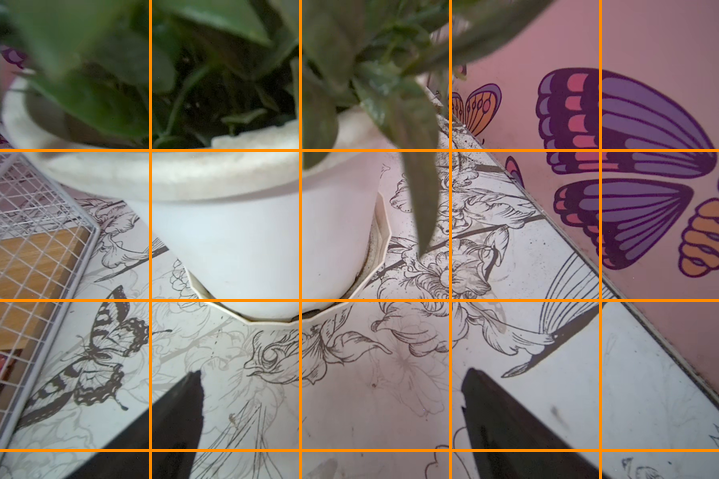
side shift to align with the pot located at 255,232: 3.0 cm left
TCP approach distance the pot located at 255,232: 2.7 cm
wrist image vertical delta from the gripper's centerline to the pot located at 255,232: 4.4 cm up
